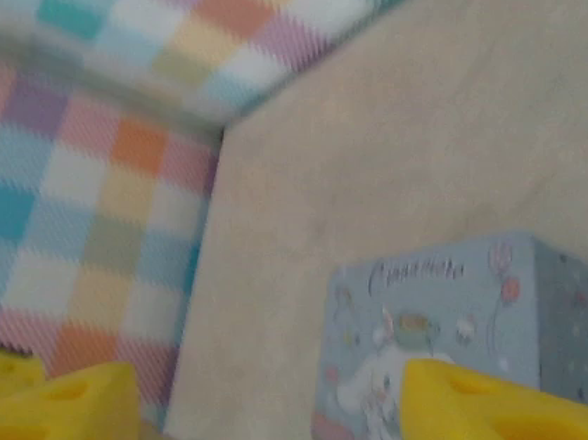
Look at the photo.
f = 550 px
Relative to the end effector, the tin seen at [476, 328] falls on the right.
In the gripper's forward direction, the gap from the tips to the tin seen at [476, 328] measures 16.3 centimetres.
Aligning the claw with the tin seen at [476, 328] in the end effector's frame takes 11.5 centimetres to the right and 12.9 centimetres down.
